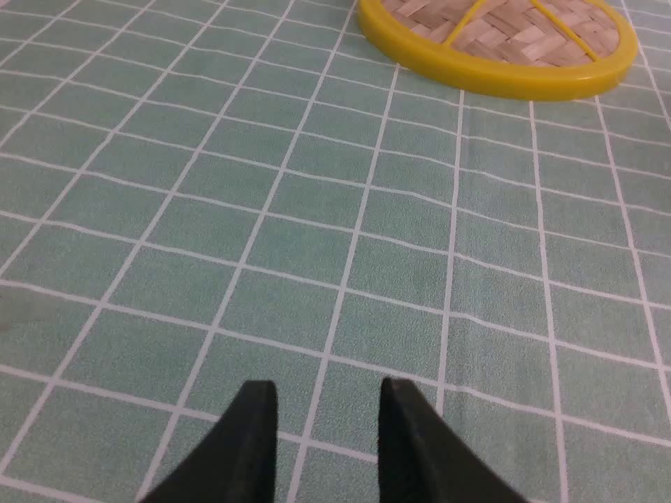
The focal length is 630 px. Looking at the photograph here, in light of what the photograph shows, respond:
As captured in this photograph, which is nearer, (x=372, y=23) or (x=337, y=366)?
(x=337, y=366)

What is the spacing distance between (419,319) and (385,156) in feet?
0.430

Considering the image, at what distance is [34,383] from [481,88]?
0.357 m

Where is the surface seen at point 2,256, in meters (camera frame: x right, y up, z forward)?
(-0.156, -0.002, 0.290)

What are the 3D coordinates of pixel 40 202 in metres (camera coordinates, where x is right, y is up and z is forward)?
(-0.152, 0.025, 0.319)

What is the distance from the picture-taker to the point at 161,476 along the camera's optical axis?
224 mm

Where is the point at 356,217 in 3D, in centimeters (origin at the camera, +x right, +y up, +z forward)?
(1.2, 1.8, 34.5)

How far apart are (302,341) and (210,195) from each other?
0.361 feet

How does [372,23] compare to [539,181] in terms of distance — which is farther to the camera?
[372,23]

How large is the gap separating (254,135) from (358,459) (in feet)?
0.721

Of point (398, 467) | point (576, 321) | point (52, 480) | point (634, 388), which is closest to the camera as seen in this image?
point (398, 467)

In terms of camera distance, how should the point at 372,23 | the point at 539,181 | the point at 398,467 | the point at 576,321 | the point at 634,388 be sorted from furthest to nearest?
the point at 372,23 → the point at 539,181 → the point at 576,321 → the point at 634,388 → the point at 398,467

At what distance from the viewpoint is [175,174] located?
351 millimetres

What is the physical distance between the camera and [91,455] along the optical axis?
226 millimetres

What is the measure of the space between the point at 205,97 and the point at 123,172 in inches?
3.76

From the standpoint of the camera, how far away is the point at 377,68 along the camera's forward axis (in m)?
0.472

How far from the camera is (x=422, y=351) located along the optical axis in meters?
0.283

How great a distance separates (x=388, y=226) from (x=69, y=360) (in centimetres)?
17.3

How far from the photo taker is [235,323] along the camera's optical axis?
0.279m

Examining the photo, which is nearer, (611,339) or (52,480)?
(52,480)

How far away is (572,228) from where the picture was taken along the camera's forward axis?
1.188ft

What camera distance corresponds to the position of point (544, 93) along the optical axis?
0.467m

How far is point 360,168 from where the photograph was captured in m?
0.379
